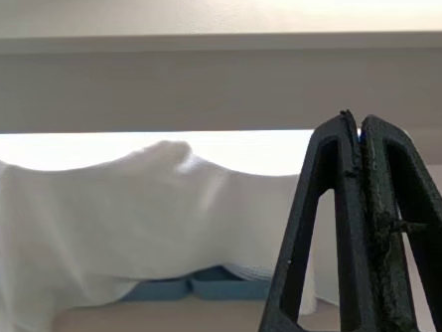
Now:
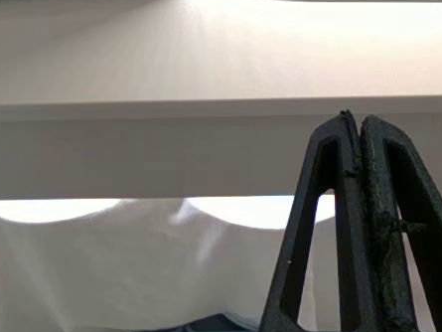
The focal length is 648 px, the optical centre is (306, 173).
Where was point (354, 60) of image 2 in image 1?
[347, 3]
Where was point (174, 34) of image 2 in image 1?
out of view
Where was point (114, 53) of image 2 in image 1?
out of view
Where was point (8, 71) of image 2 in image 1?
[38, 10]
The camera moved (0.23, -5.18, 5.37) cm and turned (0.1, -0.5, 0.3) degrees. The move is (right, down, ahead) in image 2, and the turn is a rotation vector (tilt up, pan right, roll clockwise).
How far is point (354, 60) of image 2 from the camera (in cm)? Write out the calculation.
Same point in image 1: (347, 3)
Lens distortion: small
With the camera's turn undone = (347, 3) rotated by (-0.1, 0.5, -0.3) degrees = (352, 4)
Shift in y = 4 − 60 = -56 px
Pixels from centre = 4 − 173 = -169 px
Depth = (focal length × move down − pixels from centre × move ahead) ÷ shift = (648 × (-5.18) − (-169) × 5.37) ÷ (-56) = (-3356.64 − (-907.53)) ÷ (-56) = -2449.11 ÷ (-56) = 43.7 cm
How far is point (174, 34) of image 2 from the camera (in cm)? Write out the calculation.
Same point in image 1: out of view, so can't triangulate
Depth by eye ≈ 46.4 cm
